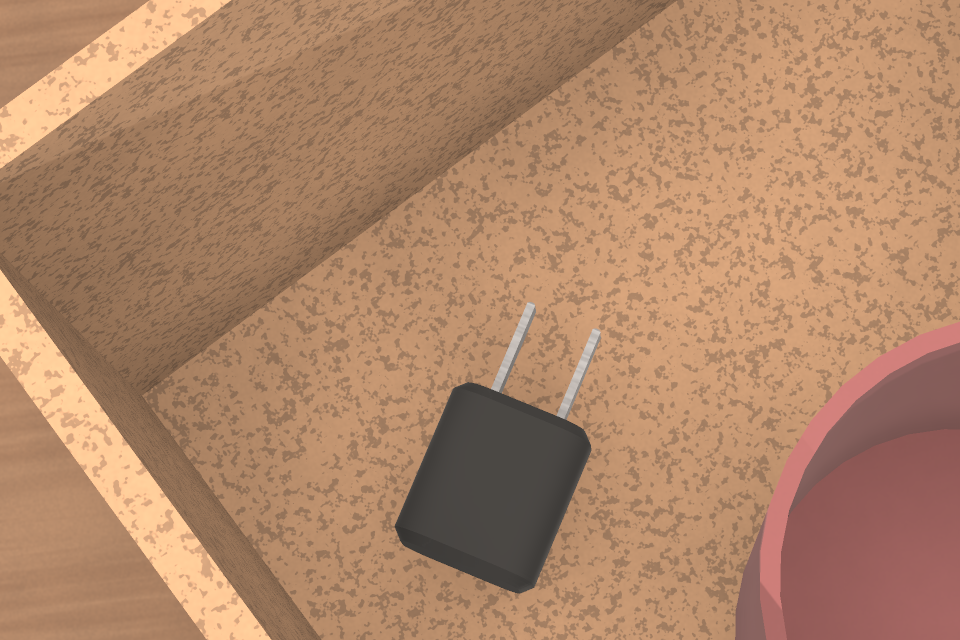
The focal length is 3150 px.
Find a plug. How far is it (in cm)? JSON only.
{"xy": [497, 478], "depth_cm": 55.4}
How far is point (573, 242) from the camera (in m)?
0.582
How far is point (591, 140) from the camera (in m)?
0.585
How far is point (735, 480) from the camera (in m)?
0.573
